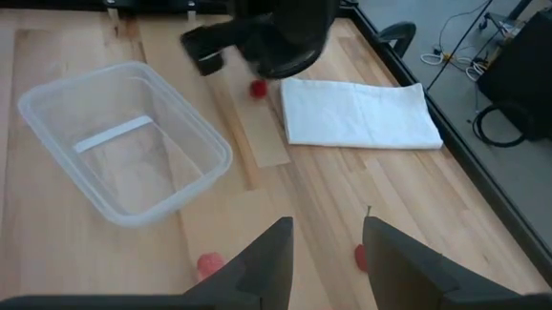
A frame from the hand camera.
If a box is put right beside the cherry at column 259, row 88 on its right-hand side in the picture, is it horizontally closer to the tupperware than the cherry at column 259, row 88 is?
No.
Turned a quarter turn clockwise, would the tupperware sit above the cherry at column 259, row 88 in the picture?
Yes.
